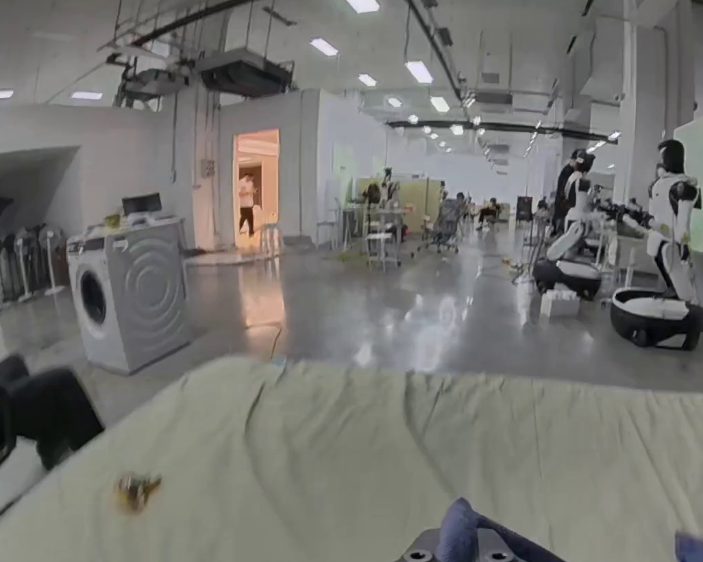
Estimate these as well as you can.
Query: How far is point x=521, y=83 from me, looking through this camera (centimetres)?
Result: Roughly 663.0cm
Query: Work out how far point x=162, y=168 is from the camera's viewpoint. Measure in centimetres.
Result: Roughly 703.8cm
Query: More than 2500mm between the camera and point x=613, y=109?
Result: Yes
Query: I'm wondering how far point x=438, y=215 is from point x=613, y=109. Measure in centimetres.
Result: Roughly 383.2cm
